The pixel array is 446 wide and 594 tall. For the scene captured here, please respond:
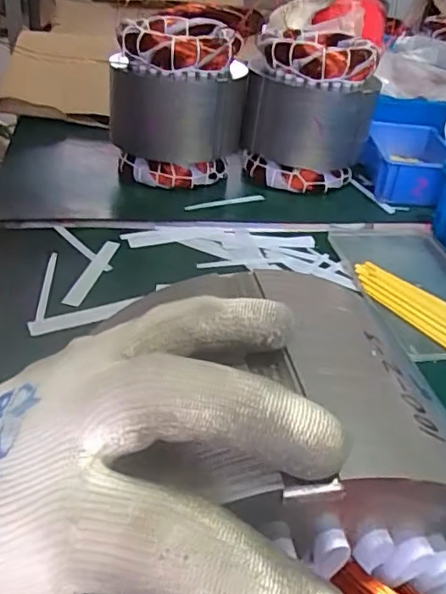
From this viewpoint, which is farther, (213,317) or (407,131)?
(407,131)

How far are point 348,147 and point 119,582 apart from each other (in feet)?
1.967

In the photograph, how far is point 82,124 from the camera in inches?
31.02

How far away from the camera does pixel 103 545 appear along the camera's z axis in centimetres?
12.2

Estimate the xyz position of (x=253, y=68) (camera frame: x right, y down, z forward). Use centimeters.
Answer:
(3.5, -26.2, 63.8)

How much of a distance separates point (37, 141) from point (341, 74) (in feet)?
1.350

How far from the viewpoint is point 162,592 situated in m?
0.118

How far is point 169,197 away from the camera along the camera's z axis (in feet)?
2.057

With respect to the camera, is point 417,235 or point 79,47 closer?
point 417,235

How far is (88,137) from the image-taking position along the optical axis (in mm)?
762

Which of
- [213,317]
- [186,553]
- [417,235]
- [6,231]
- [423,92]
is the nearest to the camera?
[186,553]

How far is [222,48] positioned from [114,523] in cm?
53.9

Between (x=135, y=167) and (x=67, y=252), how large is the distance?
15.4cm

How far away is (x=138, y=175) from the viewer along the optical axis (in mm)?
645

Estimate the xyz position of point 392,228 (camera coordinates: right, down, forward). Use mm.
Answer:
(185, -76, 628)

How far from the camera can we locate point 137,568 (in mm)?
119

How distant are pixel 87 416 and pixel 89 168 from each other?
585 mm

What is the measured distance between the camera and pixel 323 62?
0.579 m

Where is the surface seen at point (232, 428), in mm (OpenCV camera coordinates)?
(2, 29, 132)

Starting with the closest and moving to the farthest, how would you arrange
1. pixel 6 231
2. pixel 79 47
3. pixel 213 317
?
1. pixel 213 317
2. pixel 6 231
3. pixel 79 47

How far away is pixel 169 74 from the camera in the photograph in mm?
577

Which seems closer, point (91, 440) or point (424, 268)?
point (91, 440)

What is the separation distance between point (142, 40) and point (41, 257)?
0.794ft
